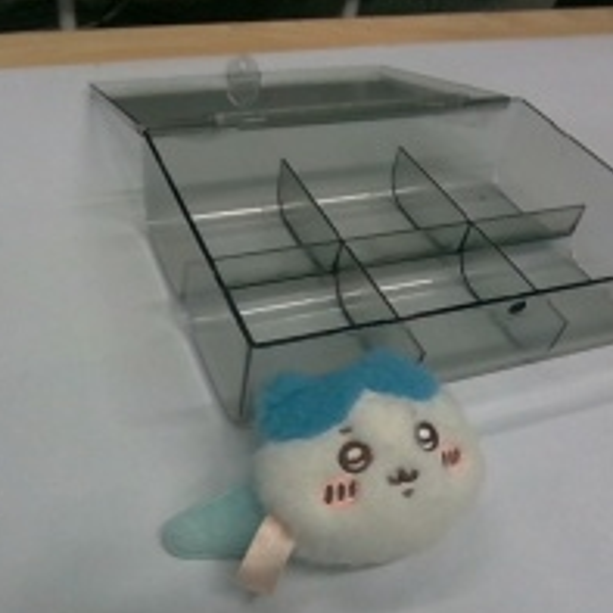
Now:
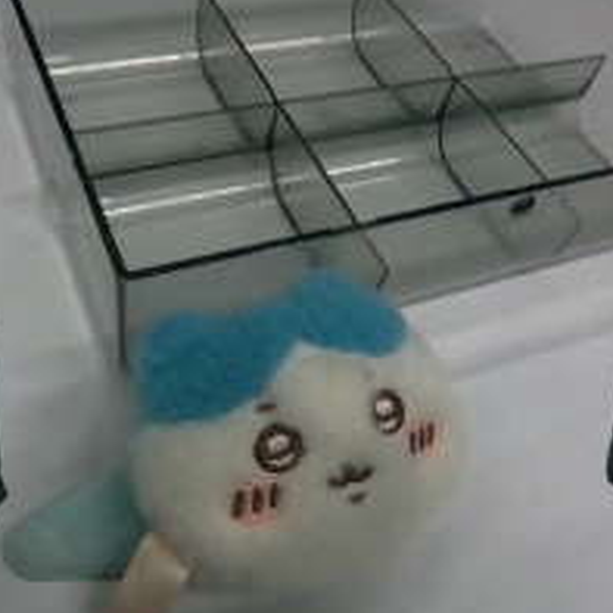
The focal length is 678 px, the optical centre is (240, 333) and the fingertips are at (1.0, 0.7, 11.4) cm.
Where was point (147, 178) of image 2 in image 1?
[249, 293]
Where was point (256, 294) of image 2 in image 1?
[334, 364]
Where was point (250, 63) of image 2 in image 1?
[319, 212]
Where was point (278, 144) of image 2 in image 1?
[341, 269]
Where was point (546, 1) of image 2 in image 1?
[539, 166]
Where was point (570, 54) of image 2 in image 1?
[560, 203]
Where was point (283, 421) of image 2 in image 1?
[358, 438]
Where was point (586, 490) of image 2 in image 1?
[583, 516]
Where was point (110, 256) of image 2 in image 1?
[243, 333]
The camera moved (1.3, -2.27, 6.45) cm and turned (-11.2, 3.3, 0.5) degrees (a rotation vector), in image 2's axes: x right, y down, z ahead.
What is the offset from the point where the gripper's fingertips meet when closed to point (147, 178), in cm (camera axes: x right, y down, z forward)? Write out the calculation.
In image 1: (249, 293)
Lens distortion: small
Corrected for the turn = (249, 293) rotated by (11.2, -3.3, -0.5) degrees = (209, 157)
Shift in x = 209 - 147 = 62 px
Pixels from centre = 209 - 240 = -31 px
Depth = (focal length * move right - pixels from centre * move ahead) / shift = (678 * 1.3 - (-31) * 6.45) / 62 = (881.4 - (-199.95)) / 62 = 1081.35 / 62 = 17.4 cm
Right of the camera = (x - centre x) * depth / focal length = (147 - 240) * 17.4 / 678 = -2.4 cm
Down from the camera = (y - centre y) * depth / focal length = (178 - 333) * 17.4 / 678 = -4.0 cm
From the fingertips = (right, down, depth) - fingertips = (-2.4, -4.0, 17.4) - (1.0, 0.7, 11.4) = (-3.4, -4.7, 6.0) cm
Between the fingers? no
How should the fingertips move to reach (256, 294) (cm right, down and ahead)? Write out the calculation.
In image 1: (334, 364)
Lens distortion: small
Corrected for the turn = (334, 364) rotated by (11.2, -3.3, -0.5) degrees = (295, 230)
Shift in y = 230 - 294 = -64 px
Pixels from centre = 230 - 333 = -103 px
Depth = (focal length * move down - pixels from centre * move ahead) / shift = (678 * (-2.27) - (-103) * 6.45) / (-64) = (-1539.06 - (-664.35)) / (-64) = -874.71 / (-64) = 13.7 cm
Right of the camera = (x - centre x) * depth / focal length = (256 - 240) * 13.7 / 678 = 0.3 cm
Down from the camera = (y - centre y) * depth / focal length = (294 - 333) * 13.7 / 678 = -0.8 cm
From the fingertips = (right, down, depth) - fingertips = (0.3, -0.8, 13.7) - (1.0, 0.7, 11.4) = (-0.7, -1.5, 2.3) cm
Between the fingers? no
